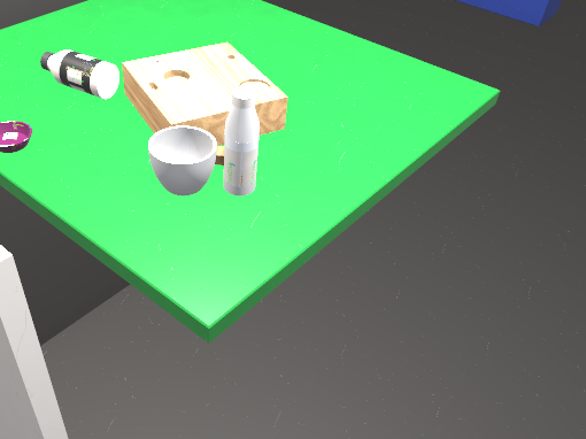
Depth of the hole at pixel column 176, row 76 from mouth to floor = 0.011 meters
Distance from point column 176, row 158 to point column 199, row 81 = 0.162 meters
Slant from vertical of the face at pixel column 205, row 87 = 90 degrees
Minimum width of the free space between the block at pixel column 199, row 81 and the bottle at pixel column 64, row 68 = 0.013 meters
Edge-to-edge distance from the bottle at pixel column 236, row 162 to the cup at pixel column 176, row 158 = 0.010 meters
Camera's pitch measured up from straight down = 50 degrees
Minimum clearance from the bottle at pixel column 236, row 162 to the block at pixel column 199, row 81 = 0.078 meters
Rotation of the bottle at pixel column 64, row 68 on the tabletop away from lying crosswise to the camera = 26 degrees
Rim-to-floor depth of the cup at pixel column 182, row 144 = 0.059 meters
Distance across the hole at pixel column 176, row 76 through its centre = 0.042 meters
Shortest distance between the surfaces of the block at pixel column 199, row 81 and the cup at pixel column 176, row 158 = 0.018 meters
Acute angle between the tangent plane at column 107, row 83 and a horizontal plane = 90 degrees
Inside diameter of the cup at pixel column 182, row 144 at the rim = 0.081 meters
